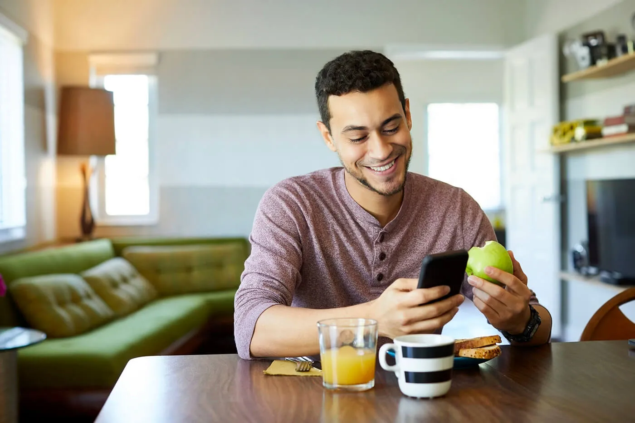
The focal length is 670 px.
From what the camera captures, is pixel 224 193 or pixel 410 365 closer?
pixel 410 365

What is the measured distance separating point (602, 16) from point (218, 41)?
112 inches

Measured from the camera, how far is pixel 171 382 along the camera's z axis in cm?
114

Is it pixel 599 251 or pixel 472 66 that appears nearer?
pixel 599 251

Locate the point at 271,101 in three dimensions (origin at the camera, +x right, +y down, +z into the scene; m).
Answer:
(-0.38, -0.89, 5.40)

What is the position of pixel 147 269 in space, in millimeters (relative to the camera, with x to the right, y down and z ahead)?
(-1188, 403, 4660)

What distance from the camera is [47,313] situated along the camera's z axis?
10.3 ft

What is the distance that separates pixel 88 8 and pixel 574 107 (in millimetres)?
3793

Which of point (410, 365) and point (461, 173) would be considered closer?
point (410, 365)

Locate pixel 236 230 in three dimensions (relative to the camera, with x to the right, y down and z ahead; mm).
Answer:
(-658, 151, 5414)

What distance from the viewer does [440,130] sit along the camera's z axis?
8383mm

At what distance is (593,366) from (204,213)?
4422 millimetres

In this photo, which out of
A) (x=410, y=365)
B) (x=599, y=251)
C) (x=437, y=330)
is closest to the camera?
(x=410, y=365)

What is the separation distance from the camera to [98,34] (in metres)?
5.25

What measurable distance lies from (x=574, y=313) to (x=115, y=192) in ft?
12.0

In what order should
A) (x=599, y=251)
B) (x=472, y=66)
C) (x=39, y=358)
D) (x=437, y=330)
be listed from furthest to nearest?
(x=472, y=66), (x=599, y=251), (x=39, y=358), (x=437, y=330)

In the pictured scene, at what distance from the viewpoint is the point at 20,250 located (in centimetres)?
420

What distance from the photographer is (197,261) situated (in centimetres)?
482

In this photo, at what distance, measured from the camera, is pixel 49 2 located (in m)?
5.02

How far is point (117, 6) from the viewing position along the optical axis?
17.2 ft

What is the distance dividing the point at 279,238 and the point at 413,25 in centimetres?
430

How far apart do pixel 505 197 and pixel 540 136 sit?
3380 millimetres

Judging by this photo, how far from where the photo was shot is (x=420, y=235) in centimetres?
167
